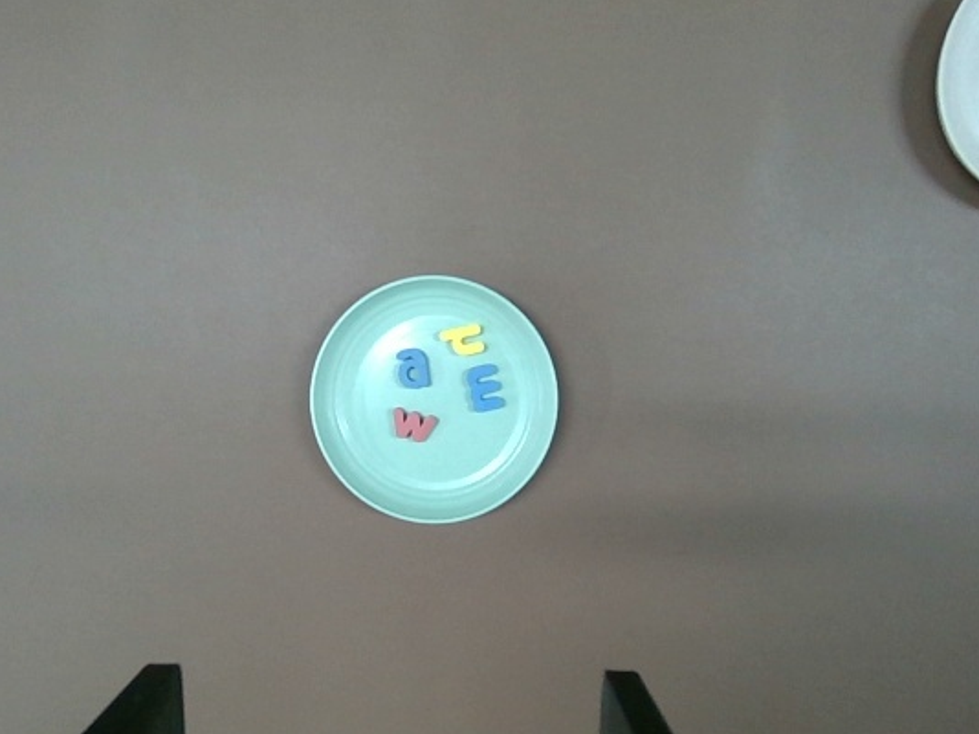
- Determine whether the green plate at 435,388 is within 30 centimetres of the end-effector fingertips. Yes or no?
- No.
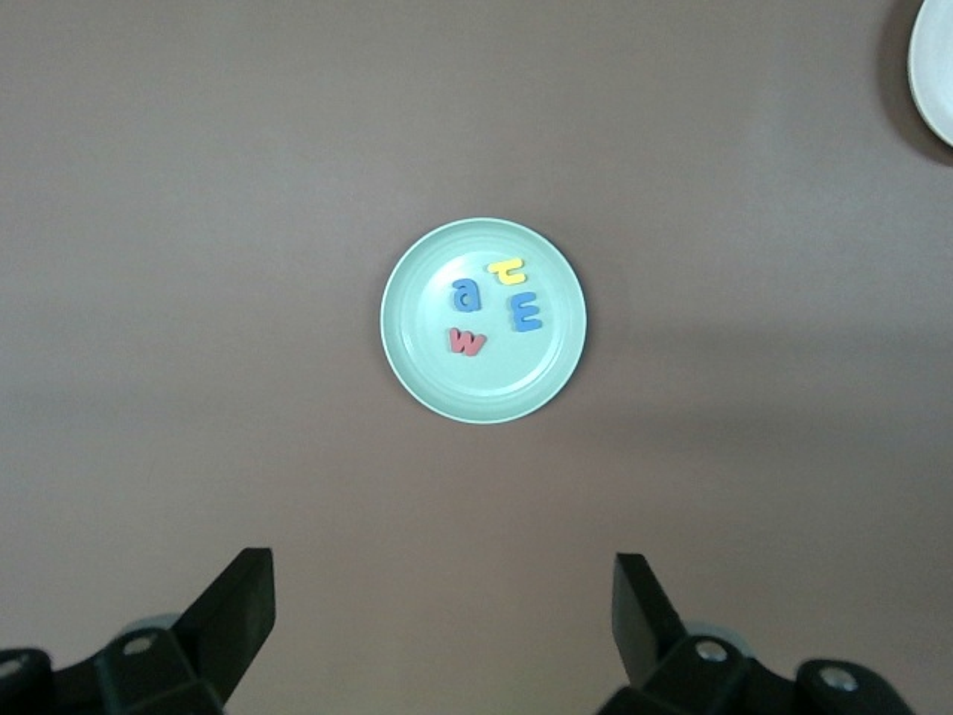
- Determine whether the blue plate at 484,306 is within 86 centimetres of the end-effector fingertips. Yes or no?
- Yes.
